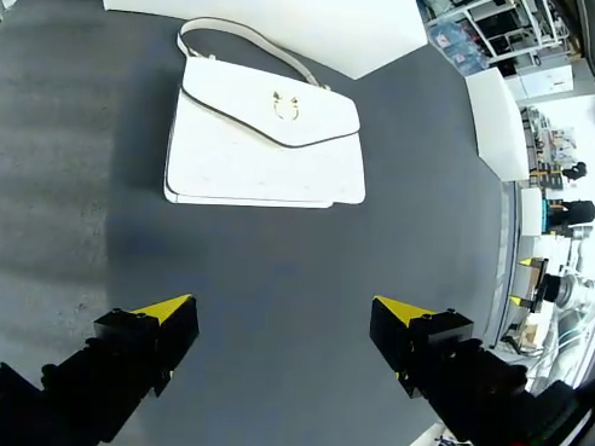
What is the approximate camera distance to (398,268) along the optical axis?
41.3 centimetres

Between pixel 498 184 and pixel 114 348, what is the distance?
3.876 feet

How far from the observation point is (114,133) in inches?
7.75

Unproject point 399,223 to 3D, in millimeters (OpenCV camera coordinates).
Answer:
(174, 1, 411)

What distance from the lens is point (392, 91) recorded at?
41.3 cm

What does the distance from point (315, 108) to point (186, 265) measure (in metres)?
0.21

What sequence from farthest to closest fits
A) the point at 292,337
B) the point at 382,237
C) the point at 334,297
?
1. the point at 382,237
2. the point at 334,297
3. the point at 292,337

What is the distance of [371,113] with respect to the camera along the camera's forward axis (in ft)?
1.24

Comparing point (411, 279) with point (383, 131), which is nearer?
point (383, 131)

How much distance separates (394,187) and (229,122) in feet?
1.00

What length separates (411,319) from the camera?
0.279 feet

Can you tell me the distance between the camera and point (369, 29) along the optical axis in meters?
0.23

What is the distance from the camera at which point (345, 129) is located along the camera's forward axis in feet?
0.85

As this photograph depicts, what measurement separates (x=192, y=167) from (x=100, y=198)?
113mm

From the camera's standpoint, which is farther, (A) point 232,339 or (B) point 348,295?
(B) point 348,295

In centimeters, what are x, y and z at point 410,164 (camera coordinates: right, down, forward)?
(21.0, -10.5, 43.2)

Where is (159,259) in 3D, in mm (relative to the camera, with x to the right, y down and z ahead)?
(-137, 37, 227)

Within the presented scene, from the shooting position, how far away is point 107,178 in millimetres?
196

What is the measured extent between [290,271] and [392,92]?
370mm

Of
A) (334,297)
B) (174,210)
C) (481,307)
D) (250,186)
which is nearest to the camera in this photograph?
(250,186)

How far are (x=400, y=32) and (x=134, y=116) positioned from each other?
0.32m

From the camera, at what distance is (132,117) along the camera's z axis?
20.5cm

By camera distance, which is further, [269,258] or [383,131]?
[383,131]
